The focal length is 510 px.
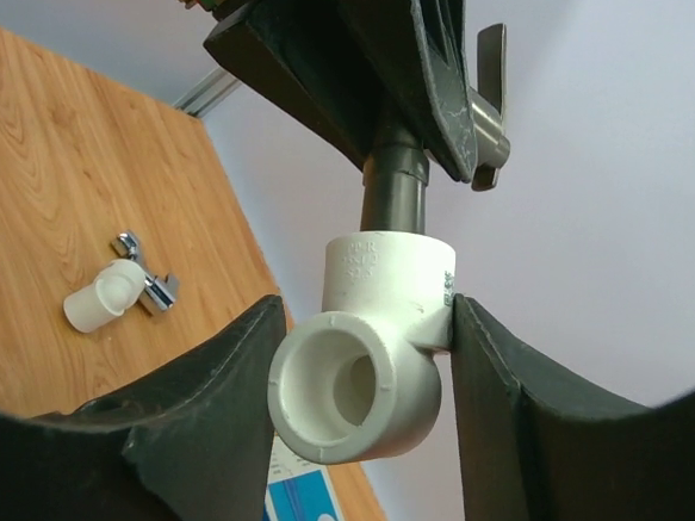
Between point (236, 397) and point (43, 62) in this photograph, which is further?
point (43, 62)

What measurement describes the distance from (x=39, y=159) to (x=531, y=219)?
0.541 metres

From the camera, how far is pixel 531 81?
645 mm

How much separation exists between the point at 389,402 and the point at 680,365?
57.6cm

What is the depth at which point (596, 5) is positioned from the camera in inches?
24.32

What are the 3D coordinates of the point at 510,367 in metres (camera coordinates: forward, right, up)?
(0.091, 0.029, -0.019)

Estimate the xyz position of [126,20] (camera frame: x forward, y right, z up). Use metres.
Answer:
(0.653, -0.283, 0.308)

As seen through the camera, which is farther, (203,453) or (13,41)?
(13,41)

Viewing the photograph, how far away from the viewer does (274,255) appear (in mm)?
776

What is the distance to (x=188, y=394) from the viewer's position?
0.268 ft

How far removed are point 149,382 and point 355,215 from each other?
64.7 centimetres

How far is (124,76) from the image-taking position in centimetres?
72.1

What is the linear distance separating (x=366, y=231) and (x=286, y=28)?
6.3cm

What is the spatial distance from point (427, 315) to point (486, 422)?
47mm

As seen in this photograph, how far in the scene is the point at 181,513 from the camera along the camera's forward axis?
0.226 ft

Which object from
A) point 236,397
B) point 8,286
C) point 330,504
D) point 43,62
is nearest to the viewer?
point 236,397

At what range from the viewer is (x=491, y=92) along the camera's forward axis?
8.34 inches

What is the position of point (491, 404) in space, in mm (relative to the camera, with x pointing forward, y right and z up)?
(83, 24, -23)

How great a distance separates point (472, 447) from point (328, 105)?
105 mm

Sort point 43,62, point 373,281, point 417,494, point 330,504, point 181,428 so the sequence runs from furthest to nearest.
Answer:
point 417,494
point 43,62
point 330,504
point 373,281
point 181,428

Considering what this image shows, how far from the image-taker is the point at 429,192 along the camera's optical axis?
0.687 m

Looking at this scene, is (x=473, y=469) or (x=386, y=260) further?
(x=386, y=260)

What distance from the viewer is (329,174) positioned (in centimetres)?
75.2
